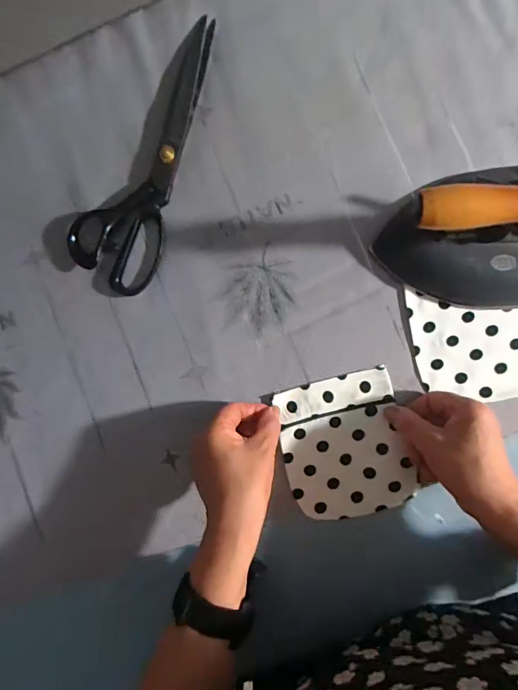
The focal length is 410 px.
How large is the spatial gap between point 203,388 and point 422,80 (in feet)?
1.266

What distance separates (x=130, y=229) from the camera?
0.439m

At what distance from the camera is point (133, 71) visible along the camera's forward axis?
1.458ft

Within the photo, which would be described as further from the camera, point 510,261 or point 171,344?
point 171,344

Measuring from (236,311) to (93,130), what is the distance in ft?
0.854

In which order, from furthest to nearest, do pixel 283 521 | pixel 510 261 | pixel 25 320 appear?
pixel 25 320 > pixel 283 521 > pixel 510 261

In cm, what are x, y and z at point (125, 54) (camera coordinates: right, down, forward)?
(-14.4, -31.4, 44.3)

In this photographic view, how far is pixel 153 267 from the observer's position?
44.1 cm

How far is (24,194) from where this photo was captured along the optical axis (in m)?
0.463

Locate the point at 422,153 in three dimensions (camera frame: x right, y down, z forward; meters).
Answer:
(0.164, -0.193, 0.412)

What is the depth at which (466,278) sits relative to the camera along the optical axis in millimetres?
383

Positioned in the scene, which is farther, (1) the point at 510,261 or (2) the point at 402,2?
(2) the point at 402,2

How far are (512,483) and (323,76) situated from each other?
0.419 meters

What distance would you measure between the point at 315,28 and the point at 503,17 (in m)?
0.185

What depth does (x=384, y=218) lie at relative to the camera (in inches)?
16.25

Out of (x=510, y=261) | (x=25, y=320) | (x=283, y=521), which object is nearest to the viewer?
(x=510, y=261)

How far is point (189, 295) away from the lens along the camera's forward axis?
0.434m

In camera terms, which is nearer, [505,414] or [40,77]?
[505,414]

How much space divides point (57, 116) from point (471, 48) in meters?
0.443

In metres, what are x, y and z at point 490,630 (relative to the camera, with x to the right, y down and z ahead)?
(0.194, 0.239, 0.343)

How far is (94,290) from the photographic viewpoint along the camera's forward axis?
443 millimetres

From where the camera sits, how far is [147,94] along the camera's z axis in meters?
0.443

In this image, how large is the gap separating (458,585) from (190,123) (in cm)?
53.0
